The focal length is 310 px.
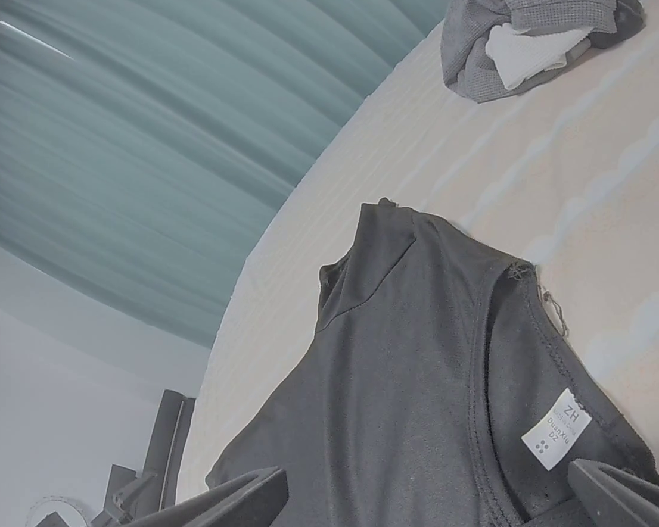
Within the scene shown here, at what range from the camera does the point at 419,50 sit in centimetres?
87.3

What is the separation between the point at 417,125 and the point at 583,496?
483mm

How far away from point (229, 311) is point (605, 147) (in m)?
1.315

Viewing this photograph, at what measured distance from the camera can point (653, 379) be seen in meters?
0.069

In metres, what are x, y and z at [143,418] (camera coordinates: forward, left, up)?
(1.999, 1.420, -1.033)

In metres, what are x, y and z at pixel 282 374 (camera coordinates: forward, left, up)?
(0.399, 0.066, -0.143)

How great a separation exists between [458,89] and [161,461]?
2.462 meters

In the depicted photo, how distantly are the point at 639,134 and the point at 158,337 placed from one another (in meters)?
2.895

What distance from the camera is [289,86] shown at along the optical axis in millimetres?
1394

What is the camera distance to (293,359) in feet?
1.277

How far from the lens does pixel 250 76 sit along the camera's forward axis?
54.25 inches

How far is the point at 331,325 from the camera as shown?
1.024 feet

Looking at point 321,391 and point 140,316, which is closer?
point 321,391

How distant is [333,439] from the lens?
22.0 centimetres

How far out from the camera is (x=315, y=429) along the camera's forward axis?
255 mm

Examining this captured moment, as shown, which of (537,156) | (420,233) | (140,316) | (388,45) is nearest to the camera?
(537,156)

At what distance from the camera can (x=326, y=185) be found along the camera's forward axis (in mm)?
782

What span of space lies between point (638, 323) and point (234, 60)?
167.7 centimetres

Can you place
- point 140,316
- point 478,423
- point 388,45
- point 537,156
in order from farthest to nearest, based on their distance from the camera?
1. point 140,316
2. point 388,45
3. point 537,156
4. point 478,423

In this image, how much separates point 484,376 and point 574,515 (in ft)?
0.262

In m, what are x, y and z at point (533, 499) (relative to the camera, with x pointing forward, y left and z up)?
(0.083, -0.078, -0.096)

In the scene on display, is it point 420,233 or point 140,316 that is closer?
point 420,233
